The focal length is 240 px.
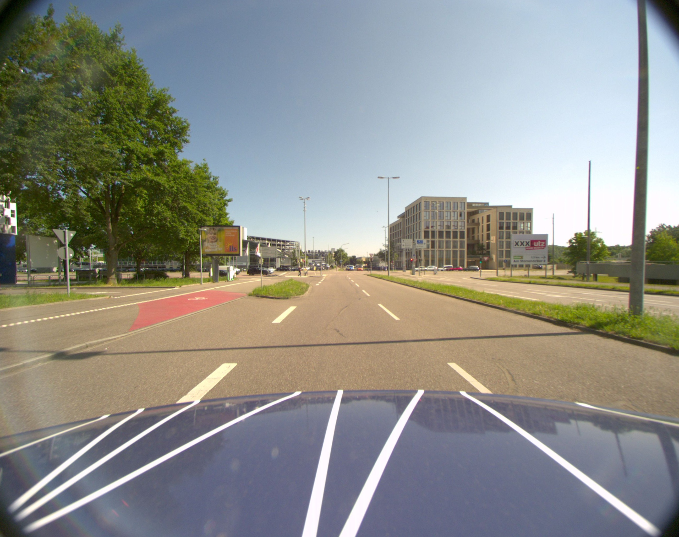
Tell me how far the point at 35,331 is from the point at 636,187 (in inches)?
579

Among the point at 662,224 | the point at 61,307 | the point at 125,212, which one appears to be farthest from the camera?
the point at 662,224

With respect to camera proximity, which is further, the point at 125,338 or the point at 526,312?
the point at 526,312

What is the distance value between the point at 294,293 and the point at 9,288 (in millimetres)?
23536

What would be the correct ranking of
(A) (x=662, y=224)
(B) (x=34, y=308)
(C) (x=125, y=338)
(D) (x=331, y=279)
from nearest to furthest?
1. (C) (x=125, y=338)
2. (B) (x=34, y=308)
3. (D) (x=331, y=279)
4. (A) (x=662, y=224)

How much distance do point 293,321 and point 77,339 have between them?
17.3ft

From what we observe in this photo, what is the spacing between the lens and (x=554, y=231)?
146ft

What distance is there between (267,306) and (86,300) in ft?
27.2

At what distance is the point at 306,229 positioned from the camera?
44070 millimetres

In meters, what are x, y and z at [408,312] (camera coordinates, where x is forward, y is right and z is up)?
(8.49, 2.40, -1.47)

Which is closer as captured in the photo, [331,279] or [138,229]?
[138,229]

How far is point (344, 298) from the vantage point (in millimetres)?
13011

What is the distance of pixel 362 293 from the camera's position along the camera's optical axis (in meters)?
15.1

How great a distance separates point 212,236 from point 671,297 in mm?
31947

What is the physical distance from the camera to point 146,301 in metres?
11.8

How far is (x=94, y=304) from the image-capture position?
10.6m

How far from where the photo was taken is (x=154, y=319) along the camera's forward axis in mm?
8198

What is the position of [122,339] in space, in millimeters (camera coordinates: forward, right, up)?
(6006, -5493, -1718)

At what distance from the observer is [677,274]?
20205 millimetres

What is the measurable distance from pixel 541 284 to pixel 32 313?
3229cm

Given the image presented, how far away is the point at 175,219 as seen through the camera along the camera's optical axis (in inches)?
823

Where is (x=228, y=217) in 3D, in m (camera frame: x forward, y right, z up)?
(36.87, -17.34, 8.33)

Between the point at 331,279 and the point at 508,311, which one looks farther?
the point at 331,279
